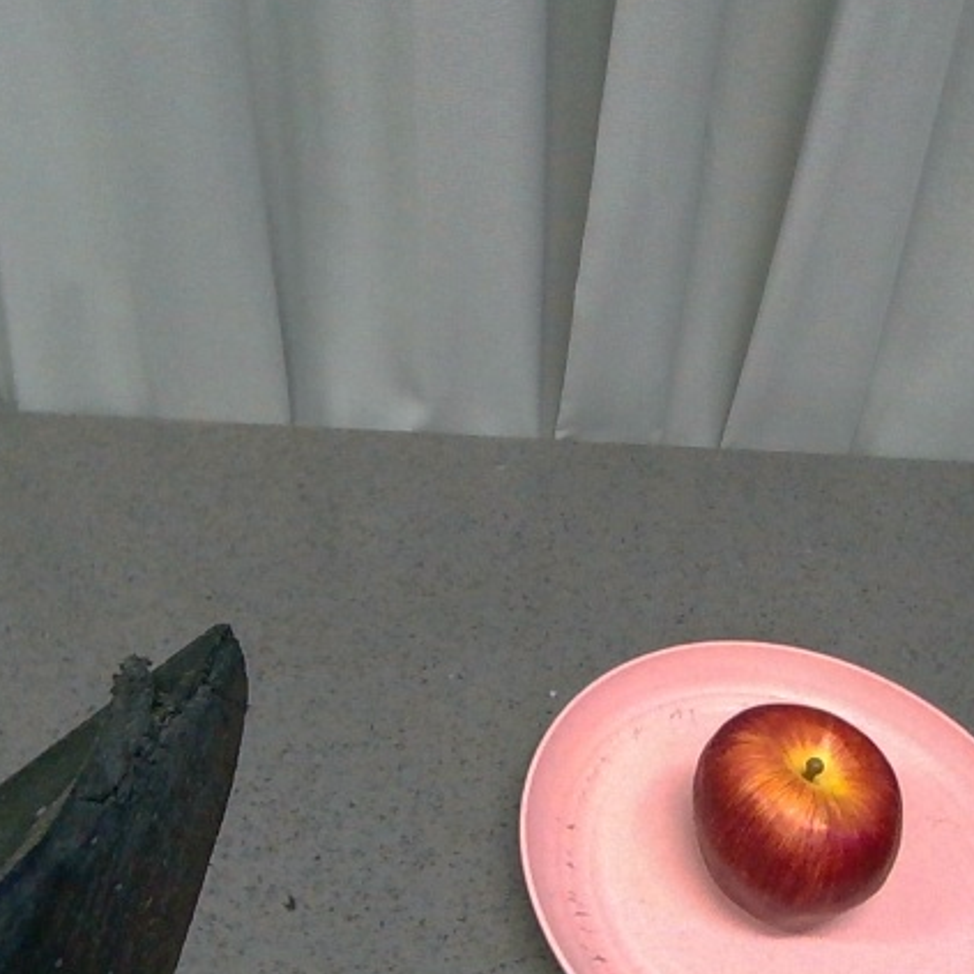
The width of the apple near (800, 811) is 3.0 in.
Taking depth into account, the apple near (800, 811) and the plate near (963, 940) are 4.1 in apart.
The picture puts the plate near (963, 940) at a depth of 14.5 in.
